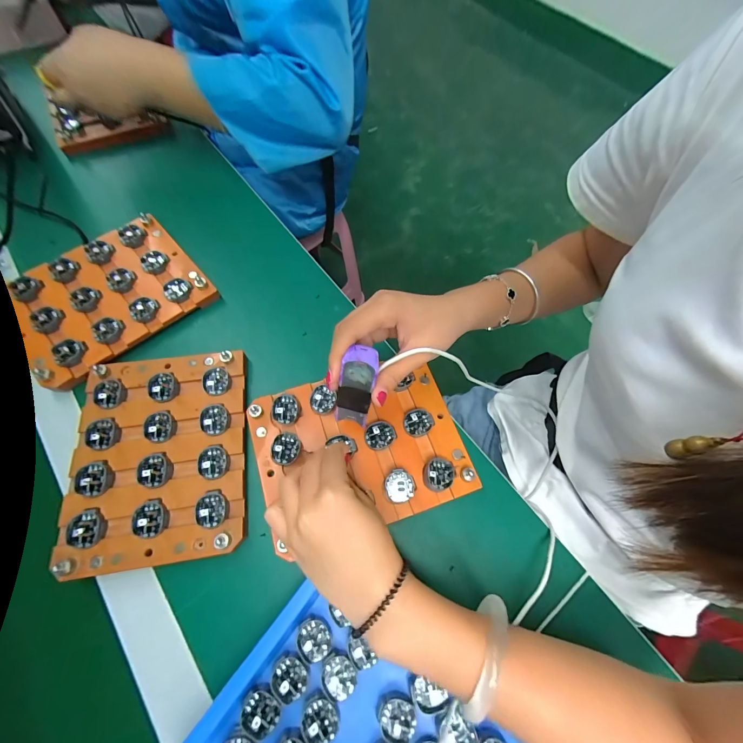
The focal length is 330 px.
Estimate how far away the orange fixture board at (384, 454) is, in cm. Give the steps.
Endpoints: (259, 476), (458, 432)
Real span: about 19.4 cm
Apparent span = sqrt((458 - 259)^2 + (476 - 432)^2) = 204 px
Distance = focal length * real span / apparent span = 330 * 19.4 / 204 = 31.4 cm
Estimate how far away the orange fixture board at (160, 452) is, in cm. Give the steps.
Endpoints: (151, 359), (149, 567)
Real span: about 19.1 cm
Apparent span = sqrt((151 - 149)^2 + (567 - 359)^2) = 208 px
Distance = focal length * real span / apparent span = 330 * 19.1 / 208 = 30.3 cm
